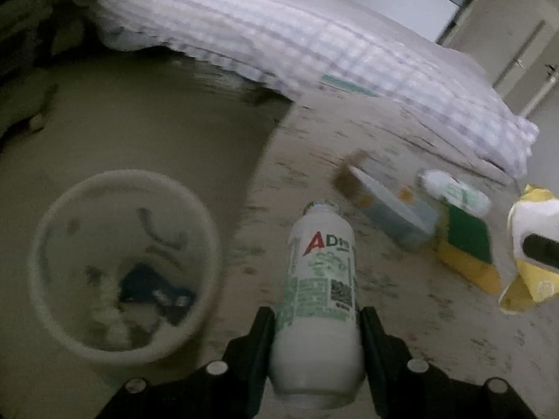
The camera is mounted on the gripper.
Q: If this were one lens of a stereo pair, which would show the smaller disparity between left and right images: the green-and-yellow sponge or the white plastic bottle at [321, 288]?
A: the green-and-yellow sponge
Q: Tap the cup on its side nearest the white plastic bottle at [321, 288]. Does it scoot left or right as the camera sees it?
A: right
Q: Which of the cup or the white plastic bottle at [321, 288] could the wrist camera touch with a shorter straight move?
A: the white plastic bottle
Q: If the column index for the green-and-yellow sponge were accidentally copied from the white plastic bottle at [321, 288], would it be too small or too large, with columns numbered left to right?
A: too small
Q: Would the cup lead if the cup and the green-and-yellow sponge got reeled in toward the camera together?
A: yes
Q: Which image half, left or right, should the arm drop a lid in so it shares a side with the green-and-yellow sponge?
A: right
